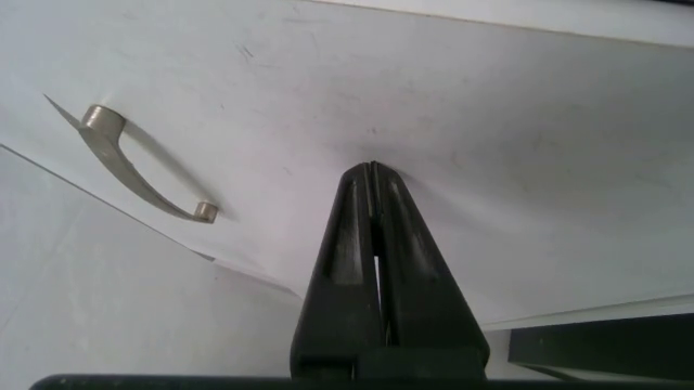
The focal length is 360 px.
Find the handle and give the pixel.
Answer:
[128, 172]

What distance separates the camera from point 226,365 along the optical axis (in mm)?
765

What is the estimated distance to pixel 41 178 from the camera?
1.009 meters

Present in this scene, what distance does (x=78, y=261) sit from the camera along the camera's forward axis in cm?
89.1

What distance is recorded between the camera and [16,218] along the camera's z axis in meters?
0.963

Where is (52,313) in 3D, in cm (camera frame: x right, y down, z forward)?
(-69.7, 28.9, 83.7)

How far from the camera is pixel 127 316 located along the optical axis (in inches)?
32.32

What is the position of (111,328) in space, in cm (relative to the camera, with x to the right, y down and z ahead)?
(-54.0, 31.5, 81.1)

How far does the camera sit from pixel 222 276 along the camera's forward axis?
850 mm

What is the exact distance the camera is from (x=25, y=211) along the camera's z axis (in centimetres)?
96.8

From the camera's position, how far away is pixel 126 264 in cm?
87.7
